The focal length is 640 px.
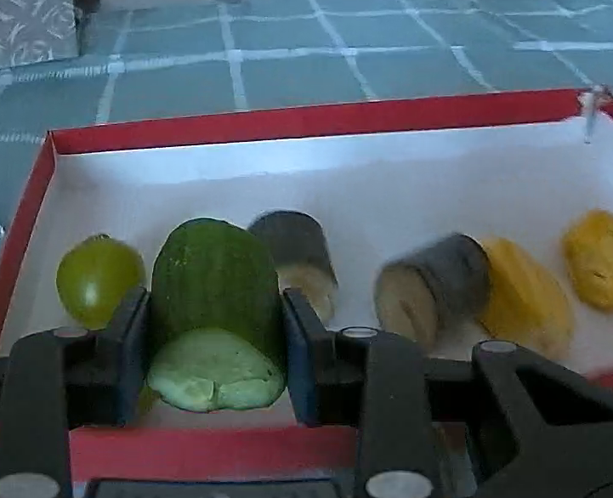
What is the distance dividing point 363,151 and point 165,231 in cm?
11.5

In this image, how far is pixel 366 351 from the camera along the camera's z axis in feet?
0.348

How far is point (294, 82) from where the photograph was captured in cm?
43.1

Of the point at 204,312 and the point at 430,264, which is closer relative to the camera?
the point at 204,312

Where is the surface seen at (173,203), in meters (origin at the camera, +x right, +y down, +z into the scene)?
(-0.065, -0.022, 0.306)

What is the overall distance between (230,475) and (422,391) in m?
0.107

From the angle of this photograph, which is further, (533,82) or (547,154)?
(533,82)

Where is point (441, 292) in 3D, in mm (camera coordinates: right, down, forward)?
(46, 16, 215)

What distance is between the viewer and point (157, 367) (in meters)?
0.131

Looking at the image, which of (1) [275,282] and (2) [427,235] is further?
(2) [427,235]

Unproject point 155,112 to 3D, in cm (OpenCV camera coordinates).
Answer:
(-9.7, -8.7, 39.3)

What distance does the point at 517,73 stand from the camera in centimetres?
45.4

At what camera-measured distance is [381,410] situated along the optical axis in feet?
0.276

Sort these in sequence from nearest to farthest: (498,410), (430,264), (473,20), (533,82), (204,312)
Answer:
(498,410) < (204,312) < (430,264) < (533,82) < (473,20)

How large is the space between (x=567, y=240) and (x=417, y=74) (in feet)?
0.732

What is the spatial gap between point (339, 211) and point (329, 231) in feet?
0.057

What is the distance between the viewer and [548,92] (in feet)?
1.133

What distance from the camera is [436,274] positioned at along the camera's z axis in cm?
21.8

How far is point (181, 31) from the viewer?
513mm

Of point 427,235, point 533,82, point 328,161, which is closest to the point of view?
point 427,235

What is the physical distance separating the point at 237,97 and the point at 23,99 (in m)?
0.153

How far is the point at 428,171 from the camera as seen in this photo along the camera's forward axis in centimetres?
33.4

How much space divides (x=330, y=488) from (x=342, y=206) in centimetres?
24.5
